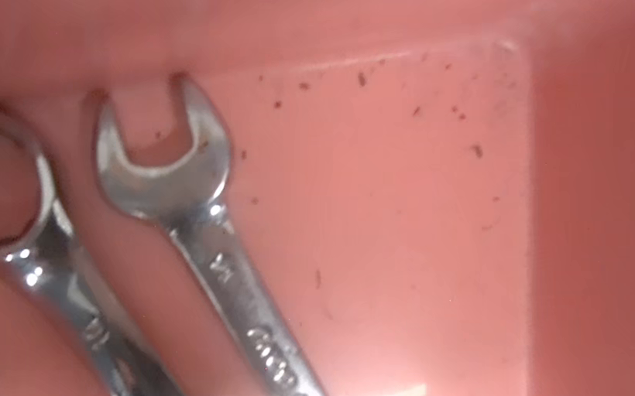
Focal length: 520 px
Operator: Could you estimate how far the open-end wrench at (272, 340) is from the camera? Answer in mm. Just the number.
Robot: 119
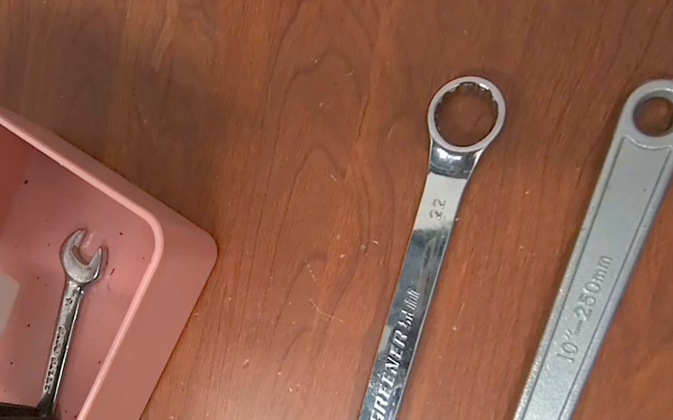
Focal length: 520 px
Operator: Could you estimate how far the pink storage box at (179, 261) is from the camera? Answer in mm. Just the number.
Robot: 226
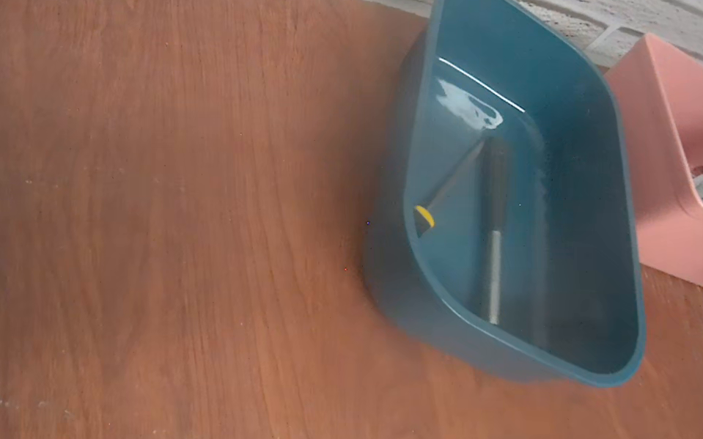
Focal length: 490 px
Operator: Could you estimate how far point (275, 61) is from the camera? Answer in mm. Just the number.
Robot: 323
